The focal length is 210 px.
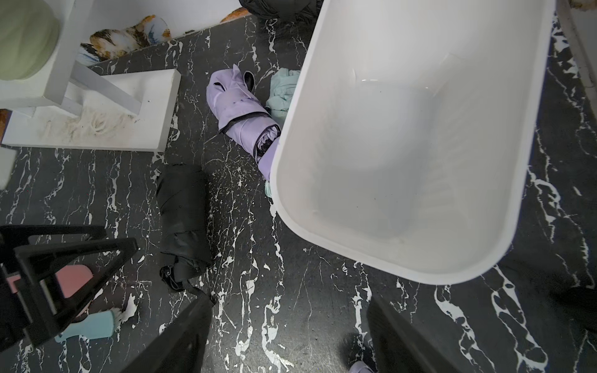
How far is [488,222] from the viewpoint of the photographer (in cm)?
14.3

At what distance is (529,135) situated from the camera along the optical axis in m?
0.130

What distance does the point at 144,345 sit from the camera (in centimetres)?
32.5

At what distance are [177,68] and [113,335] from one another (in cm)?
46.0

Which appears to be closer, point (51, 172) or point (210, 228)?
point (210, 228)

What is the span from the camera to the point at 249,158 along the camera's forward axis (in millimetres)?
342

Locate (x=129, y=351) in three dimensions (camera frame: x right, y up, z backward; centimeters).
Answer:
(-25.2, -23.8, -32.9)

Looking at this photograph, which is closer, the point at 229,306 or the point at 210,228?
the point at 229,306

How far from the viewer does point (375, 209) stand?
275 millimetres

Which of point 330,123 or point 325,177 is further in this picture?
point 325,177

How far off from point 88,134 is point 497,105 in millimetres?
629

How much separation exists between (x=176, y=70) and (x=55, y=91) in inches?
7.90

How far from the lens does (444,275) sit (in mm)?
133

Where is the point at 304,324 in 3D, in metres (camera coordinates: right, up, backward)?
(0.019, -0.166, -0.273)

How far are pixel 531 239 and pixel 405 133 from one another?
17.3 centimetres

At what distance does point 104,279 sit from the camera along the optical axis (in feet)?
0.596

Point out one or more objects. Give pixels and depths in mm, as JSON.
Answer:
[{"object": "white oblong plastic storage box", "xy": [291, 135], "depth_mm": 188}]

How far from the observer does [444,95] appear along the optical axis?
0.852 ft
